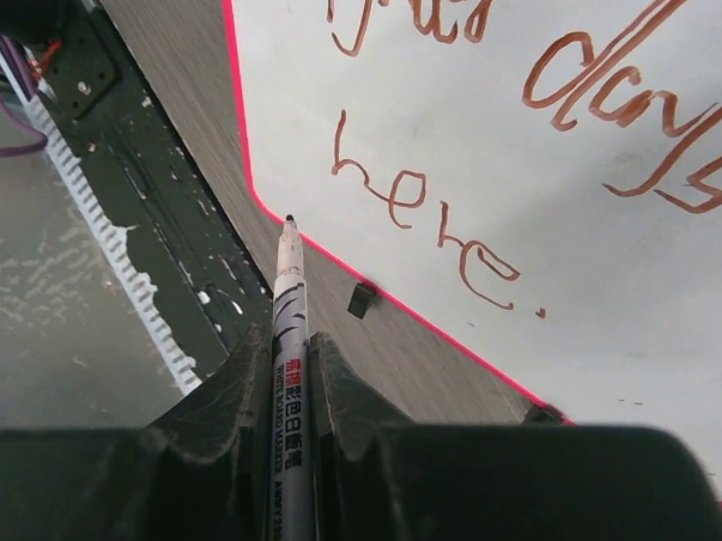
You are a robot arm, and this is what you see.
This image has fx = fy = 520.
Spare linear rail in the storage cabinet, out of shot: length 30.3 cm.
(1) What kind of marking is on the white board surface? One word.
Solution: Handwriting
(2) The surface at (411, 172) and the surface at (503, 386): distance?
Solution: 189 millimetres
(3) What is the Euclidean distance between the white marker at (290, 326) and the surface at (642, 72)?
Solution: 132 millimetres
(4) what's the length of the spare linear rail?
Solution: The spare linear rail is 30.3 cm long.
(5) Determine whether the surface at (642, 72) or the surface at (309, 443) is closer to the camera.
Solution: the surface at (309, 443)
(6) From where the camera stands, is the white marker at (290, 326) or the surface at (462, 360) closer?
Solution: the white marker at (290, 326)
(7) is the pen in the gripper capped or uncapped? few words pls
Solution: Uncapped, tip exposed
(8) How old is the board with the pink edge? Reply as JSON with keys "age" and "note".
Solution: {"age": null, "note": "can't tell the board's age from a photo"}
